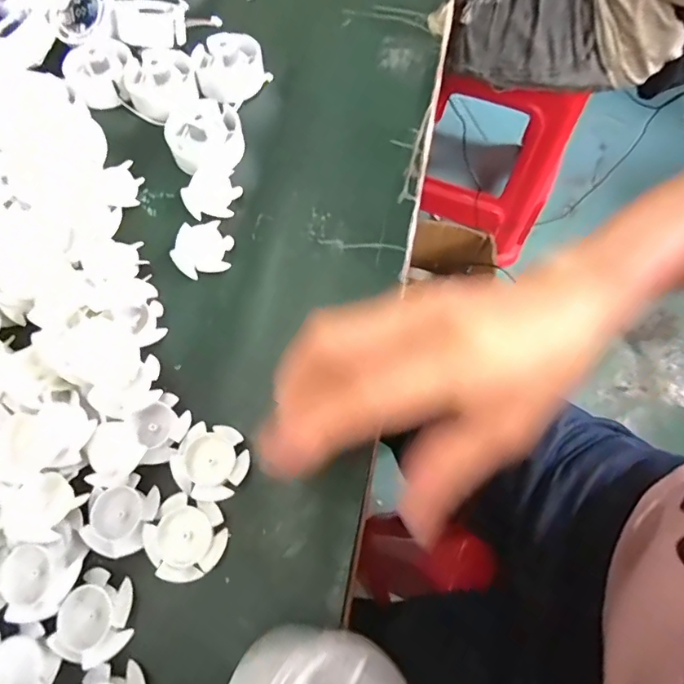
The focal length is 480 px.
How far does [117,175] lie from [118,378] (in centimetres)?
16.3

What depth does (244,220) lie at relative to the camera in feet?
1.100

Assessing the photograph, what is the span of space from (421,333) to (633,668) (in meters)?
0.246

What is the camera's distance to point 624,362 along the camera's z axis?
1.093 meters

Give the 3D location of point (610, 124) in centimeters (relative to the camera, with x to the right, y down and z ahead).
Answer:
(68.5, -56.6, 129.7)

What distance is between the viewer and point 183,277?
316 millimetres

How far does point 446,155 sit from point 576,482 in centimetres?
110.9

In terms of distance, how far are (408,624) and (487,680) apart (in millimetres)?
73

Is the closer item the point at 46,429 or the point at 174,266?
the point at 46,429

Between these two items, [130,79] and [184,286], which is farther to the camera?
[130,79]

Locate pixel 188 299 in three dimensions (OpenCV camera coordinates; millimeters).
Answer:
(-103, -29, 313)

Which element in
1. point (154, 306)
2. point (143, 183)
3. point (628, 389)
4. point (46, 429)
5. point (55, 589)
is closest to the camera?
point (55, 589)

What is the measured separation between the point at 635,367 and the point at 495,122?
0.680 meters

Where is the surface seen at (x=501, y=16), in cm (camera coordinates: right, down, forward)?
(21.6, -44.7, 66.9)

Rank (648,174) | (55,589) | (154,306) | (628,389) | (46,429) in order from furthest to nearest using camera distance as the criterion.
(648,174) → (628,389) → (154,306) → (46,429) → (55,589)

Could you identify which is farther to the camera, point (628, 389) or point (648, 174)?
point (648, 174)

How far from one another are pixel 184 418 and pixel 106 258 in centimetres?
12.1

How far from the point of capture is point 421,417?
0.172 m

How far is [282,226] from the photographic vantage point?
335 mm

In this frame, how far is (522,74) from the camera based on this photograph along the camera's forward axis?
72.7 cm

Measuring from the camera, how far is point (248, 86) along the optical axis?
376 millimetres

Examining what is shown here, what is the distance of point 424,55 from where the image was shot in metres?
0.400

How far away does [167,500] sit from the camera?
10.08 inches
